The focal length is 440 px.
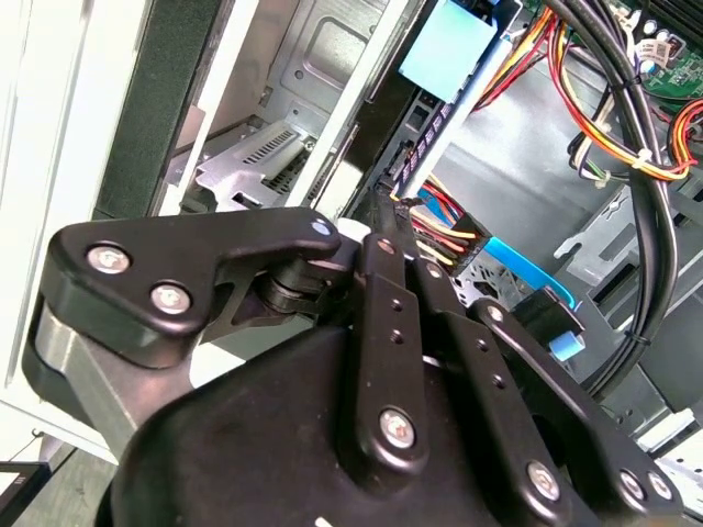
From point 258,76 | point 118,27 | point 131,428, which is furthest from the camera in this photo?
point 118,27

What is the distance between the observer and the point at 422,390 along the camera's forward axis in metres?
0.07

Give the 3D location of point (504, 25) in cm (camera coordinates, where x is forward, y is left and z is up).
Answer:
(14.5, -5.2, 7.9)

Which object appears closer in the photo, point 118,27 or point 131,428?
point 131,428

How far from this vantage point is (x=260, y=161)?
0.22m

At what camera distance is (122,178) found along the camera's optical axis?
155 mm

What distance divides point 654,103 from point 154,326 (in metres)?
0.31

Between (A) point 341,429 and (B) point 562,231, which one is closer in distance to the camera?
(A) point 341,429

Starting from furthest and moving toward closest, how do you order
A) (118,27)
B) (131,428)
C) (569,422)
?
(118,27), (569,422), (131,428)

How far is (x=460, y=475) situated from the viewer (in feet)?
0.23

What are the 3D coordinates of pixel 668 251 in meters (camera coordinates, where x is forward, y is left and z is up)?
(0.200, -0.148, 0.004)

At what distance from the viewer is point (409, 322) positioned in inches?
3.56

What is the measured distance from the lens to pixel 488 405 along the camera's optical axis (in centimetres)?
7.7

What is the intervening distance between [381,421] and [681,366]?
262mm

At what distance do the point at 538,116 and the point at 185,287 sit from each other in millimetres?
288

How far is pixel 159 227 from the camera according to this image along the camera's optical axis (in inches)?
3.32

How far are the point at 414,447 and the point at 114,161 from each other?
144mm

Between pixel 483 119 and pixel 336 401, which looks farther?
pixel 483 119

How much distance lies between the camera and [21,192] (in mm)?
362

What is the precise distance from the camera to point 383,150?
0.528ft

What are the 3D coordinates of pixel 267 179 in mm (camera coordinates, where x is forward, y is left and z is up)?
(212, 40, 40)

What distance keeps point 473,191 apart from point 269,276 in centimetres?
24.3

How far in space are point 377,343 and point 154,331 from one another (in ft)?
0.12
